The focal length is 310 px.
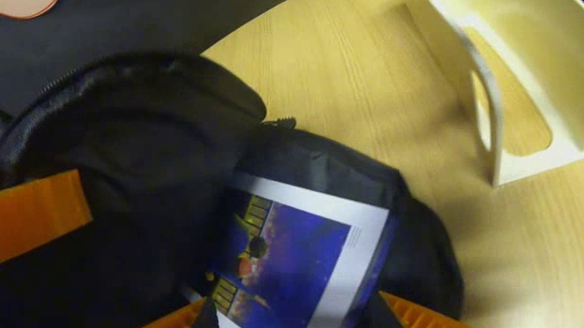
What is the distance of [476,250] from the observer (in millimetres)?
183

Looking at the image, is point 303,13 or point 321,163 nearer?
point 321,163

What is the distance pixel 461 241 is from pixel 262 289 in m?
0.161

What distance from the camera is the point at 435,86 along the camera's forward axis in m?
0.266

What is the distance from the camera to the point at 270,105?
0.394 meters

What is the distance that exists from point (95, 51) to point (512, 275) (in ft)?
2.717

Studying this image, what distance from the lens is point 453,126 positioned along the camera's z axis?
0.240 meters

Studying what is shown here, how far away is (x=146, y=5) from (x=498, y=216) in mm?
667

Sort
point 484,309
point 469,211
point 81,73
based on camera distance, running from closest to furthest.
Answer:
point 81,73
point 484,309
point 469,211

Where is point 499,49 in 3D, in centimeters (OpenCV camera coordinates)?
(21.5, -13.9, 23.6)

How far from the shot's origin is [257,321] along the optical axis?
207 millimetres

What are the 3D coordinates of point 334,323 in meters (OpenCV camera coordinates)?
(0.030, 0.121, 0.175)

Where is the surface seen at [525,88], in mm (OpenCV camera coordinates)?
(216, -83, 208)

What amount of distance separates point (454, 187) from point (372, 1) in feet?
1.128

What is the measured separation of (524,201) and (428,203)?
0.266 feet

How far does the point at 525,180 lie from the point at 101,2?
0.723 m

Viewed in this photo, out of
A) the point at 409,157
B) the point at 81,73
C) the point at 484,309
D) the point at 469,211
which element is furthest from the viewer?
the point at 409,157

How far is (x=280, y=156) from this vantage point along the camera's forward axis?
27.8cm

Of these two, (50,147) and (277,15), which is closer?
(50,147)

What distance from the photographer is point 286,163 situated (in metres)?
0.272

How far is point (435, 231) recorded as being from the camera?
7.66 inches

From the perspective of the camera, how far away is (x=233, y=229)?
0.258 m

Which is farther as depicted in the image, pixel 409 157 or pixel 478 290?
pixel 409 157
